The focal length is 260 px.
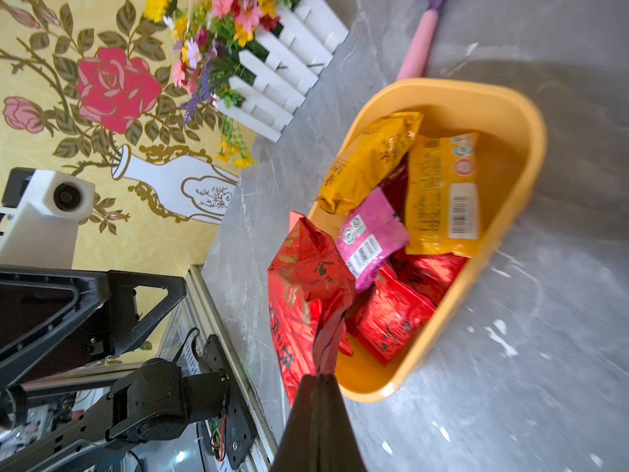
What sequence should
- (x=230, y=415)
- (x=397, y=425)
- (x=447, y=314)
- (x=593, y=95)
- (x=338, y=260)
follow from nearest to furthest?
(x=338, y=260) < (x=447, y=314) < (x=593, y=95) < (x=397, y=425) < (x=230, y=415)

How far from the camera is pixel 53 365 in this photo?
0.179 metres

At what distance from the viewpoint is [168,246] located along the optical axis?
0.617 meters

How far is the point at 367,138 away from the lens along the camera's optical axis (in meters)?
0.231

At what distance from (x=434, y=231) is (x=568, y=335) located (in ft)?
0.351

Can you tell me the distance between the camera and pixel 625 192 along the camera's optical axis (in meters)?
0.175

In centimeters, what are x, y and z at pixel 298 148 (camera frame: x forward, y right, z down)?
(43.8, -2.5, -13.4)

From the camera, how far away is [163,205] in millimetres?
573

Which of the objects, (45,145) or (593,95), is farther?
(45,145)

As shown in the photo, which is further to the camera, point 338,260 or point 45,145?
point 45,145

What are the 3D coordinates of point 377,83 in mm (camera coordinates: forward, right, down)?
(346, 83, -185)

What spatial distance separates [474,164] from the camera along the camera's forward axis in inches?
8.06

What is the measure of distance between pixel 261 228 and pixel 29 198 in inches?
11.76

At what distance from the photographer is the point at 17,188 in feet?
0.645

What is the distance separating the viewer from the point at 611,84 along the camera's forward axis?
19.1 centimetres

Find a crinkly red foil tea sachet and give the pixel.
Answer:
(306, 286)

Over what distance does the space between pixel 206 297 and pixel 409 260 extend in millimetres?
473

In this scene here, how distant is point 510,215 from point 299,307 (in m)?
0.144
